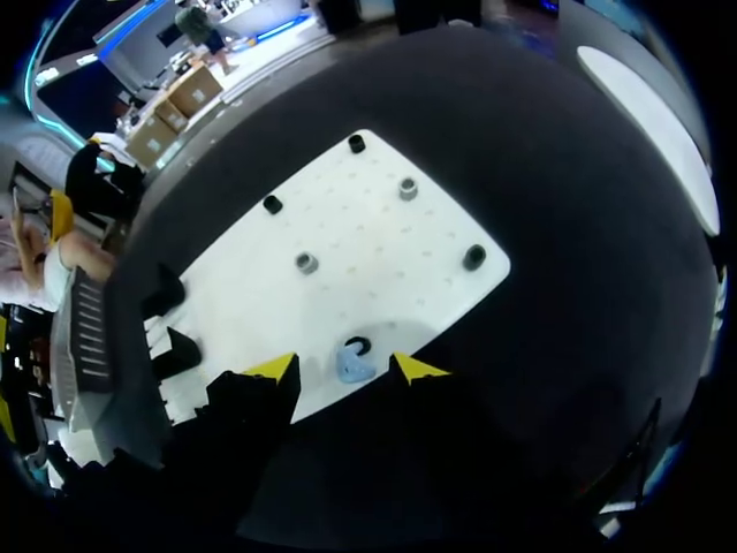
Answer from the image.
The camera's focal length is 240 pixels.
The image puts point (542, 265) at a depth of 4.5 inches.
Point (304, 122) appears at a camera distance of 8.5 inches.
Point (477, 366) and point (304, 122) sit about 10.1 inches from each other.
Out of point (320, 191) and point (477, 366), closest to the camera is point (477, 366).
